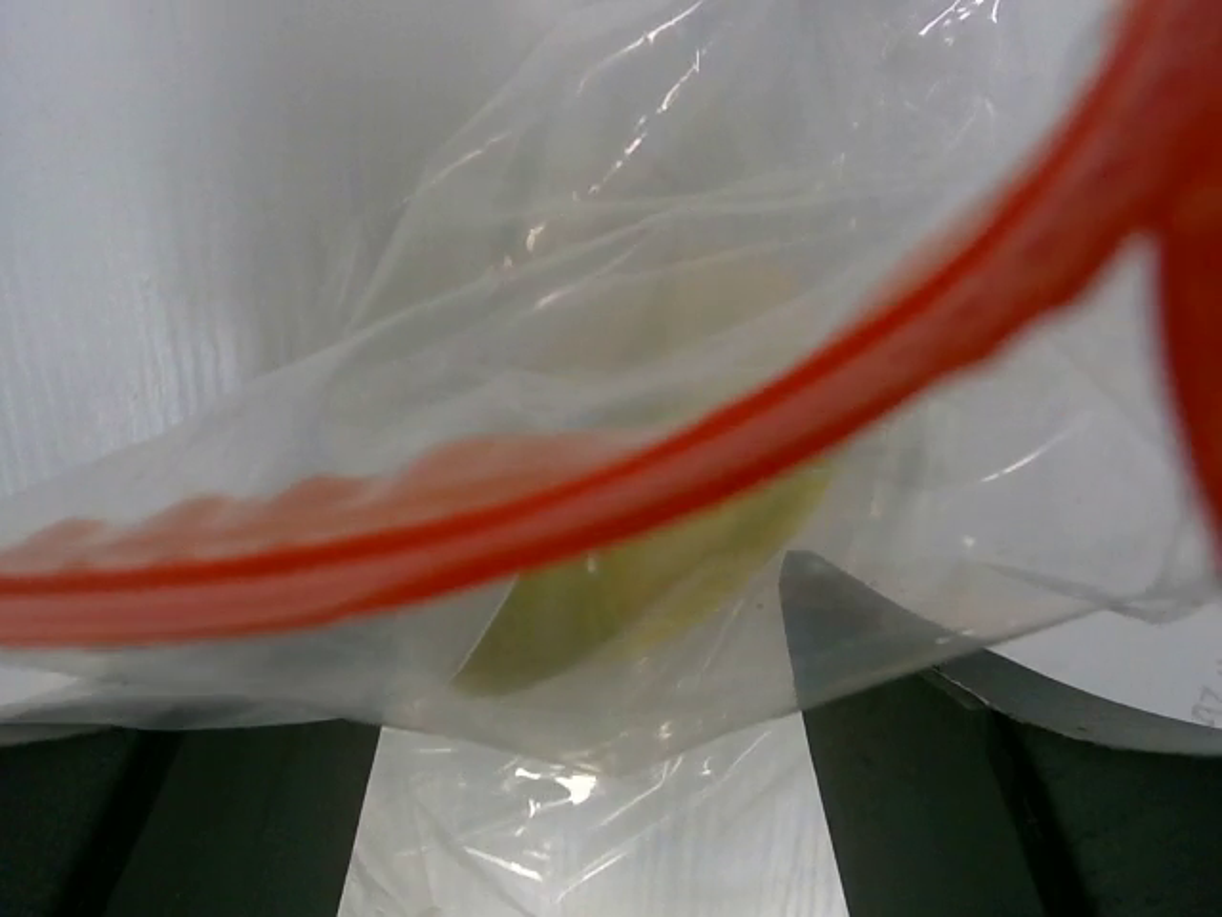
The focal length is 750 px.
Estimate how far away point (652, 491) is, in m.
0.162
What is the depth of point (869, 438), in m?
0.163
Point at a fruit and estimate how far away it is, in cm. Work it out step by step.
Pixel: (631, 574)
Edge pixels: (632, 540), (669, 637)
Size in the image = √((669 − 632)² + (637 − 540)²) = 104 px
Real size ≈ 2.4 cm
Distance = focal length × real size ÷ size in the image = 750 × 2.4 ÷ 104 = 17.3 cm
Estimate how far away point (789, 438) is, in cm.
16.1
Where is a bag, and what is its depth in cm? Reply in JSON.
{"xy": [631, 249], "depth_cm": 14.9}
